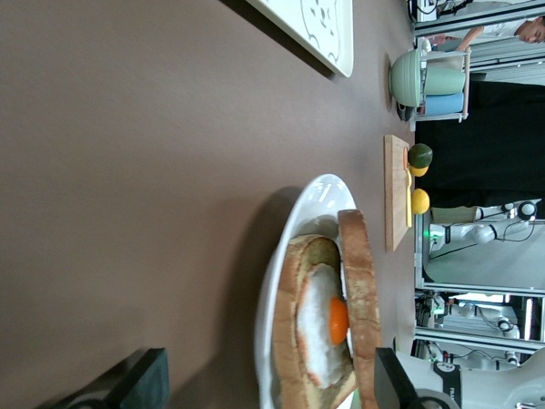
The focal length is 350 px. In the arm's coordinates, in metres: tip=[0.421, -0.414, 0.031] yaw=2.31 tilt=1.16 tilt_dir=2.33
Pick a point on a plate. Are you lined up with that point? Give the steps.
Plate: at (326, 195)
Spot straight below the gripper: (203, 343)
Gap right in the picture: about 0.118 m
Gap up in the picture: about 0.075 m
Picture right, in the arm's axes = (cos(yaw), sin(yaw)) = (cos(2.31), sin(2.31)) = (-0.674, 0.739)
Picture up, in the arm's axes = (-sin(yaw), cos(yaw)) = (-0.739, -0.674)
Move = gap right * picture right + gap up * picture up = 0.118 * (-0.674, 0.739) + 0.075 * (-0.739, -0.674) = (-0.135, 0.037) m
New position = tip + move = (0.421, -0.414) + (-0.135, 0.037) = (0.286, -0.377) m
Length of the move = sqrt((-0.135)^2 + 0.037^2) = 0.140 m
Lined up (within 0.02 m)? 0.140 >= 0.02, so no
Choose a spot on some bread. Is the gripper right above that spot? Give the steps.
Bread: at (358, 264)
Spot straight below the gripper: (203, 343)
Gap right in the picture: about 0.082 m
Gap up in the picture: about 0.029 m
Picture right, in the arm's axes = (cos(yaw), sin(yaw)) = (cos(2.31), sin(2.31)) = (-0.674, 0.739)
Picture up, in the arm's axes = (-sin(yaw), cos(yaw)) = (-0.739, -0.674)
Move = gap right * picture right + gap up * picture up = 0.082 * (-0.674, 0.739) + 0.029 * (-0.739, -0.674) = (-0.077, 0.041) m
New position = tip + move = (0.421, -0.414) + (-0.077, 0.041) = (0.344, -0.373) m
Length of the move = sqrt((-0.077)^2 + 0.041^2) = 0.087 m
Lined up (within 0.02 m)? 0.087 >= 0.02, so no
